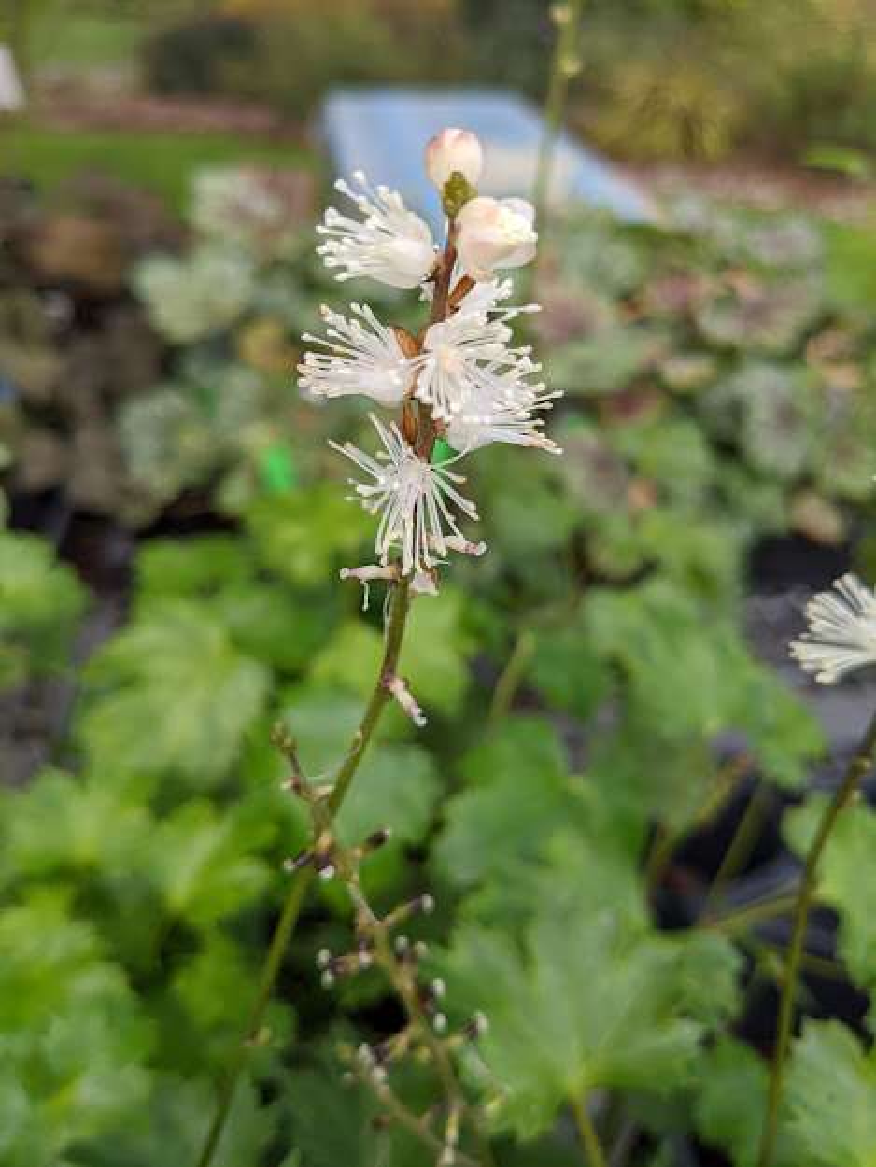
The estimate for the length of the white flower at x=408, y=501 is 19 millimeters.
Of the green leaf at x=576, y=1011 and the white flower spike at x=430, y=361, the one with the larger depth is the green leaf.
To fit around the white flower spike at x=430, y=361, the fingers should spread 27 millimeters.
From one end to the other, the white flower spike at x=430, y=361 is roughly 55 millimeters.
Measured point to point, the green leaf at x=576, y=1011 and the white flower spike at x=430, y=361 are 111 millimeters apart.
